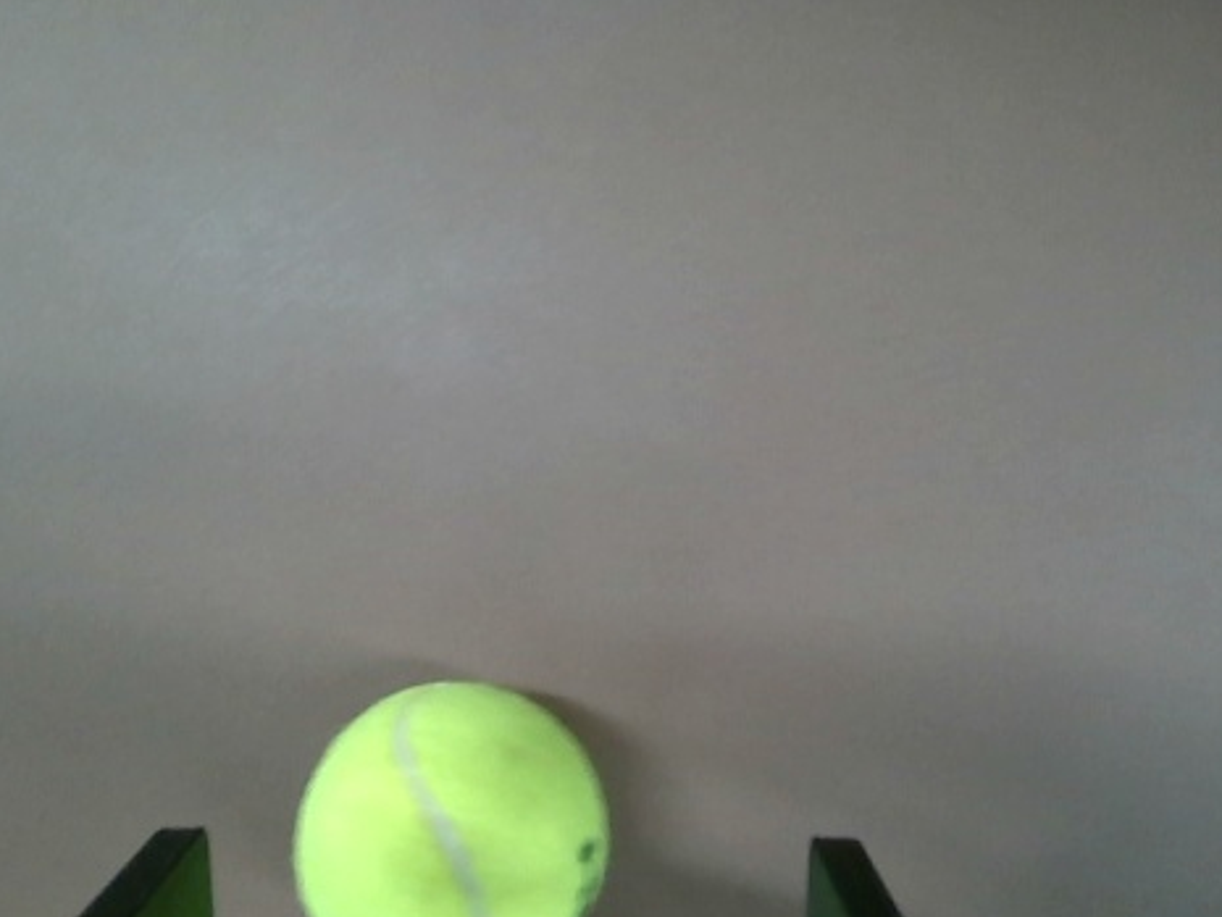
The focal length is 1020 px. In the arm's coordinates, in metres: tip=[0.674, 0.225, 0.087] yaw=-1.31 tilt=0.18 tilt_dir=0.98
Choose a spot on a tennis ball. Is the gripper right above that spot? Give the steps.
Tennis ball: at (453, 813)
Where the gripper would land: (552, 790)
Gap right in the image: about -0.018 m
Gap up in the image: about -0.001 m
Image right, in the arm's axes = (cos(yaw), sin(yaw)) = (cos(-1.31), sin(-1.31)) = (0.258, -0.966)
Image up, in the arm's axes = (-sin(yaw), cos(yaw)) = (0.966, 0.258)
Move = gap right * image right + gap up * image up = -0.018 * (0.258, -0.966) + (-0.001) * (0.966, 0.258) = (-0.006, 0.017) m
Goal = tip + move = (0.674, 0.225) + (-0.006, 0.017) = (0.668, 0.242) m
Distance to move = sqrt((-0.006)^2 + 0.017^2) = 0.018 m
Lined up (within 0.02 m)? 0.018 < 0.02, so yes
